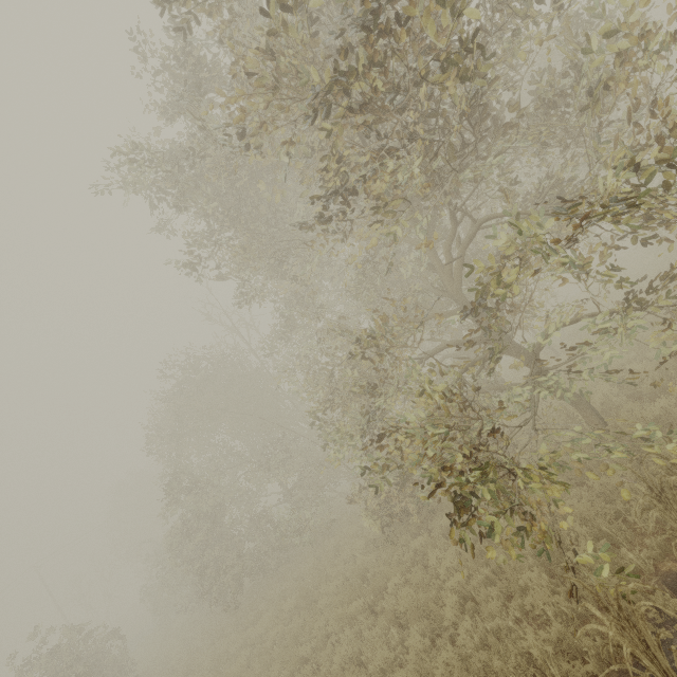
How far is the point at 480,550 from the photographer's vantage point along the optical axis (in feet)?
27.2

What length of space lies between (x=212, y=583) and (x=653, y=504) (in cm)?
1888

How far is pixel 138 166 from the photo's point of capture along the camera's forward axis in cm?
675

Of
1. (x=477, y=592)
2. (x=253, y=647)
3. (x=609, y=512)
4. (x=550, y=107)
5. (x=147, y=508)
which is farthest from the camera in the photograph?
(x=147, y=508)

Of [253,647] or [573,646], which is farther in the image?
[253,647]

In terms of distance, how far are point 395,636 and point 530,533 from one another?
219 inches

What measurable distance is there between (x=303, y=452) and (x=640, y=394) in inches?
527

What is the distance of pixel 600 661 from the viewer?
4.67 metres

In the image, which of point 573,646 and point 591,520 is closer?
point 573,646

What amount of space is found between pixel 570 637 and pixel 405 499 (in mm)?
6350

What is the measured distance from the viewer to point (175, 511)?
1544 cm

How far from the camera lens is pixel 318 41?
16.5 feet

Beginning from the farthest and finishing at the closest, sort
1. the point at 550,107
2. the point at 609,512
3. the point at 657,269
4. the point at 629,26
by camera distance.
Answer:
the point at 657,269, the point at 609,512, the point at 550,107, the point at 629,26

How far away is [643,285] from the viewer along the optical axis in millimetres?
15383

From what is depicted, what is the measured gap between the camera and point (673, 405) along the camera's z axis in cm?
749

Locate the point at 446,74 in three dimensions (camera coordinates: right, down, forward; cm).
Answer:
(110, -268, 344)

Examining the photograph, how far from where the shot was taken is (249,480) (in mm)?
17891

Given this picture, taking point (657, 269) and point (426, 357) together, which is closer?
point (426, 357)

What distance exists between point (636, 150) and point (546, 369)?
438 centimetres

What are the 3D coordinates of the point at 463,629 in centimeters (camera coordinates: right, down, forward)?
(251, 583, 677)

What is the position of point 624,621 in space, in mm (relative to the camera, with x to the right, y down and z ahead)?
(3294, 3257, 3896)

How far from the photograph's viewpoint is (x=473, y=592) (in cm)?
694
